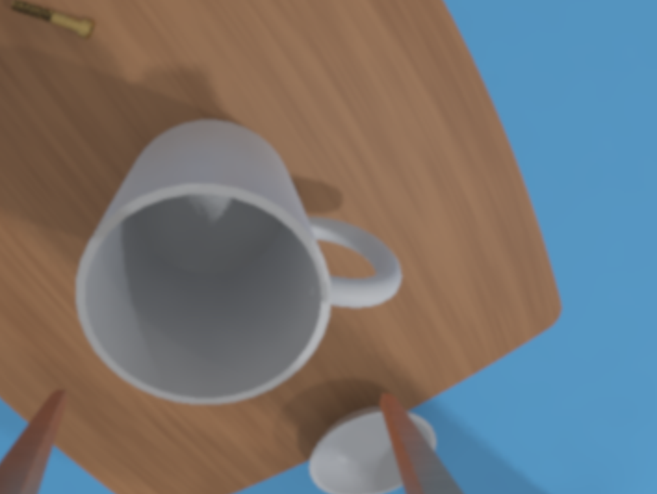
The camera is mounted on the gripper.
Prompt: How far from the camera would you say point (292, 86) is in m?
Response: 0.220 m.

Prompt: Next: point (128, 331) or the mug at (216, 270), which is closer to the camera?
Response: Point (128, 331).

Prompt: How far off is the bowl at (360, 455) from whoever took this picture in m?
Response: 0.324 m.

Prompt: How far from the camera would you say the bolt at (56, 17) is in m?
Response: 0.178 m.

Prompt: Compared with point (630, 186), is point (175, 392) farther from the camera?
Response: No.

Prompt: Find the real distance, not the image one, between the bolt at (56, 17) and the bowl at (360, 455). (in m)
Response: 0.313 m.

Prompt: Roughly how far is point (292, 86) from the mug at (216, 270) in the actual scene in m?
Response: 0.097 m.

